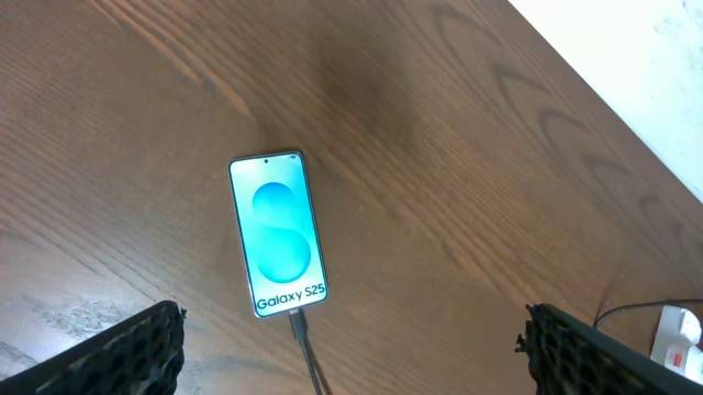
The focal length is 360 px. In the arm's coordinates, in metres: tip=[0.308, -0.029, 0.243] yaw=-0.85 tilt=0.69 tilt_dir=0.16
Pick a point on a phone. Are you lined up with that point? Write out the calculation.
Phone: pixel (287, 274)
Going straight down, the gripper lands at: (241, 262)
Error right in the picture ≈ 0.040 m
Error up in the picture ≈ -0.011 m
Picture right, in the arm's axes = (cos(yaw), sin(yaw)) = (cos(-0.85), sin(-0.85)) = (0.660, -0.751)
Picture up, in the arm's axes = (-sin(yaw), cos(yaw)) = (0.751, 0.660)
Move = error right * picture right + error up * picture up = 0.040 * (0.660, -0.751) + (-0.011) * (0.751, 0.660) = (0.018, -0.037) m
Goal = tip + move = (0.308, -0.029) + (0.018, -0.037) = (0.326, -0.066) m
Distance to move = sqrt(0.018^2 + (-0.037)^2) = 0.041 m
Lined up (within 0.02 m)? 0.041 >= 0.02, so no
